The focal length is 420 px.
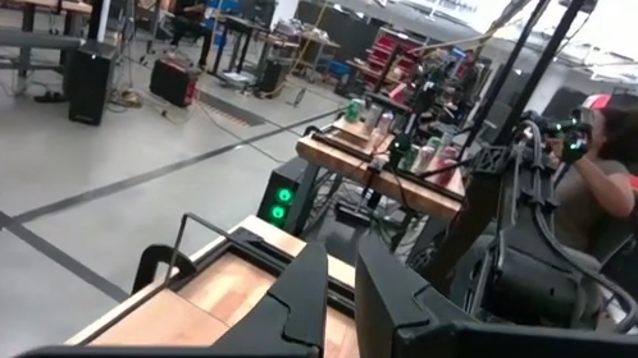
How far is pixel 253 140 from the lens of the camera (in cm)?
446.7

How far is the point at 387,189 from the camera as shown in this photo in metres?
1.796

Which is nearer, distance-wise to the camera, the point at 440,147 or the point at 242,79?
the point at 440,147

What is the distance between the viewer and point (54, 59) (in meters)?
3.675

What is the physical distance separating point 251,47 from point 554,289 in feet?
19.892

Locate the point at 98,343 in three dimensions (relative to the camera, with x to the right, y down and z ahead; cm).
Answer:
(-26.7, 19.9, 47.5)

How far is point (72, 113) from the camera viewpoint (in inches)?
130.91

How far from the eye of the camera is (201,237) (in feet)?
8.122

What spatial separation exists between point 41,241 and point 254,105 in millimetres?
3867

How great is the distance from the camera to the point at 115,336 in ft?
1.614

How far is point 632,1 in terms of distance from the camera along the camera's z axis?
4443 millimetres

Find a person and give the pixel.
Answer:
(600, 166)

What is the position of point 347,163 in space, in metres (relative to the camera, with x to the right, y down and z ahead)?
(0.122, -0.069, 1.826)

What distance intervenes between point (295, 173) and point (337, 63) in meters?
3.646

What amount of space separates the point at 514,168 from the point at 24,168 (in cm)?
278.0

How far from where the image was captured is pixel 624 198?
1.769m

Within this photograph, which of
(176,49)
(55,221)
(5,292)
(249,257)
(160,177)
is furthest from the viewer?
(176,49)

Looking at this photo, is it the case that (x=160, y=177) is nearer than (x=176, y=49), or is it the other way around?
(x=160, y=177)
